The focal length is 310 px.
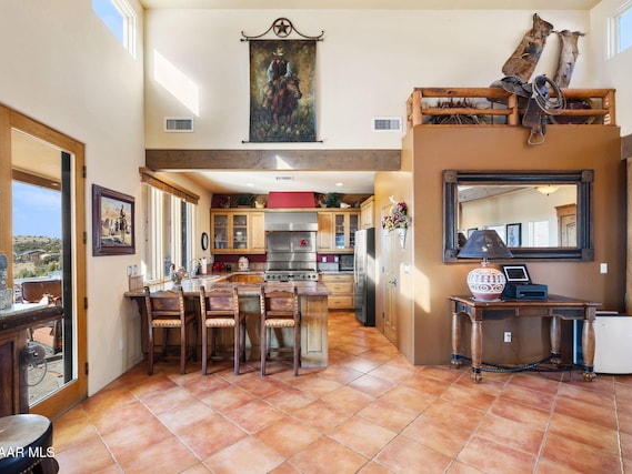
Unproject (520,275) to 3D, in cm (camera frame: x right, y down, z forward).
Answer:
(227, 43, 357)

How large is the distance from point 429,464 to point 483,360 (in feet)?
6.59

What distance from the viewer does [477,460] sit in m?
2.04

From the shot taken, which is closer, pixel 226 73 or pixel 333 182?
pixel 226 73

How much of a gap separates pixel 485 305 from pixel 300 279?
13.4 feet

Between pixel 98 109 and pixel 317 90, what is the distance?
8.13 ft

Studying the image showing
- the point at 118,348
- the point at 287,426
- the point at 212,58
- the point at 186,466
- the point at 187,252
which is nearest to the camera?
the point at 186,466

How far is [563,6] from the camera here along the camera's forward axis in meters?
4.01

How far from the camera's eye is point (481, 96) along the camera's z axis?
369 centimetres

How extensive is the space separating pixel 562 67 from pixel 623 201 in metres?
1.78

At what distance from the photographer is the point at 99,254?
9.37 feet

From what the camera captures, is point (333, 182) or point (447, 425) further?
point (333, 182)

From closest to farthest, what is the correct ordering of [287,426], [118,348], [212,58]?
[287,426] → [118,348] → [212,58]

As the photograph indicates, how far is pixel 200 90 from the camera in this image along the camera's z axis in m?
3.87

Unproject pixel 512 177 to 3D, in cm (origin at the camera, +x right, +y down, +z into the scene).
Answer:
(223, -69, 364)

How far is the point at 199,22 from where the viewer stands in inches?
151

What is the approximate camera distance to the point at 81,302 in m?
2.64

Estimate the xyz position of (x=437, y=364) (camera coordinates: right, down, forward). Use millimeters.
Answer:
(1372, 1460, 3597)

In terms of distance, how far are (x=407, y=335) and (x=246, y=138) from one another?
3204 millimetres

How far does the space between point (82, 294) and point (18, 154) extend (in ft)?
4.06

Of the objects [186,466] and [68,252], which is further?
[68,252]

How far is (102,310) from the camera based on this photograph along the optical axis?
2919 millimetres

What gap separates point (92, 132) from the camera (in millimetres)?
2765
